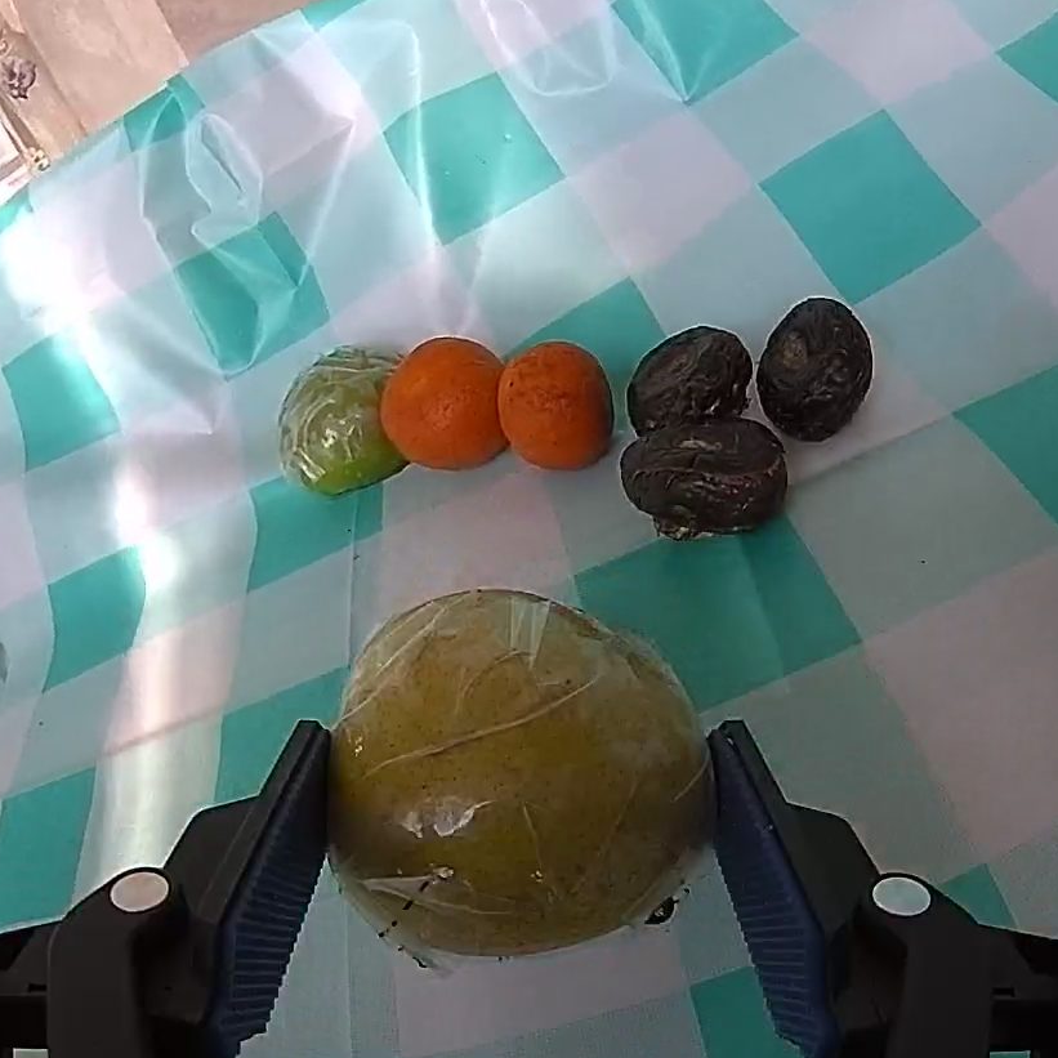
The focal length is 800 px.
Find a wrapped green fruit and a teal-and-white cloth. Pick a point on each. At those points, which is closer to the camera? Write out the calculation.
Wrapped green fruit: at (335, 420), depth ≈ 26.9 cm
Teal-and-white cloth: at (1031, 334), depth ≈ 19.4 cm
Comparison: 19.4 < 26.9
Closer: teal-and-white cloth
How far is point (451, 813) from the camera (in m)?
0.096
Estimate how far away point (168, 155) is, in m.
0.281
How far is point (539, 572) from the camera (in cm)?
21.5
